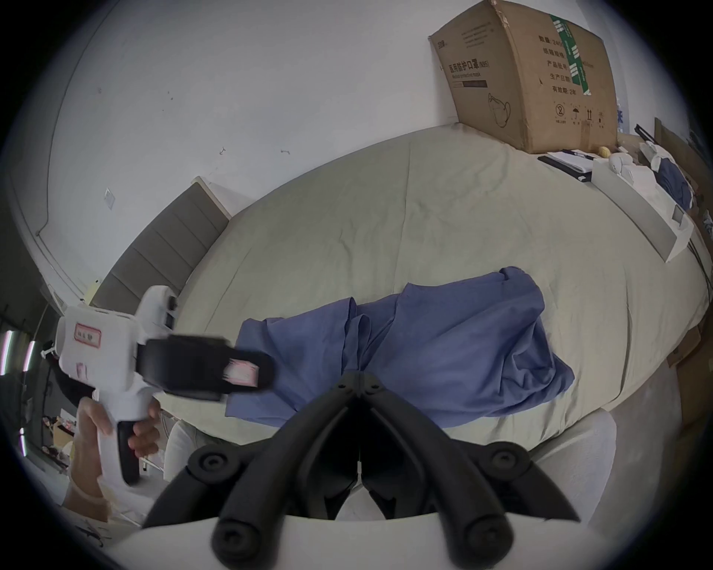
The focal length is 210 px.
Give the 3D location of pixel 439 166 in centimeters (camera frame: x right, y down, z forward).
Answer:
(22.7, -32.3, 48.7)

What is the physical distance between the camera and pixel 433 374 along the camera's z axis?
186 mm

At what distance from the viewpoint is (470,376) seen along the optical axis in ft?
0.554

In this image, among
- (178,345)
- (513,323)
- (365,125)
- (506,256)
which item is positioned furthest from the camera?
(365,125)

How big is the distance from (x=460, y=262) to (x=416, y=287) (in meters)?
0.085

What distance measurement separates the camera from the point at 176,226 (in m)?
0.812

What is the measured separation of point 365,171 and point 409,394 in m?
0.681

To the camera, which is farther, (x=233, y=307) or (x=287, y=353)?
(x=233, y=307)

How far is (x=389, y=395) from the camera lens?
0.080 meters

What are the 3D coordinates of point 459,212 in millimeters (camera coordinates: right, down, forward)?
(190, -135, 343)

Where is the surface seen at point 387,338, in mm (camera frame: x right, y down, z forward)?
(35, 61, 233)

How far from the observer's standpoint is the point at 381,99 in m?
0.752

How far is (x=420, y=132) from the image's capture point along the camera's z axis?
31.73 inches

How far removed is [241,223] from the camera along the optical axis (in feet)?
3.037

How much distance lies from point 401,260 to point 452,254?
8.1 centimetres

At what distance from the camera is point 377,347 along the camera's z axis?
0.771 feet

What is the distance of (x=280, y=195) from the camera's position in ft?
2.986

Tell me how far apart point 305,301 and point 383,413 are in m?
0.302

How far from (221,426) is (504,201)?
64.6 centimetres

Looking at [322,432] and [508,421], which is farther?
[508,421]

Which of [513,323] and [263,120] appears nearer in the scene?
[513,323]

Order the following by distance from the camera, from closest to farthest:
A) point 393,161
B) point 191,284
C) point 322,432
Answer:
1. point 322,432
2. point 393,161
3. point 191,284

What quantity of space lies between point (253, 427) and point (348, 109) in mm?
1203
